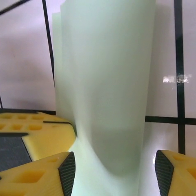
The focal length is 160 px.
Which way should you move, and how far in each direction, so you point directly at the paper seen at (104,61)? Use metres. left by 0.007; up by 0.046
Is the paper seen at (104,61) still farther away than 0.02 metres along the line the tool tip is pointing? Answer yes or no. Yes
